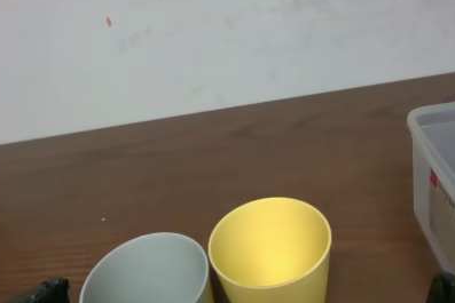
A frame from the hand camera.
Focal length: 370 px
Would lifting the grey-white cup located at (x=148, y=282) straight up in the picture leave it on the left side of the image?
Yes.
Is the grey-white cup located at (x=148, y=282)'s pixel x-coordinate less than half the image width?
Yes.
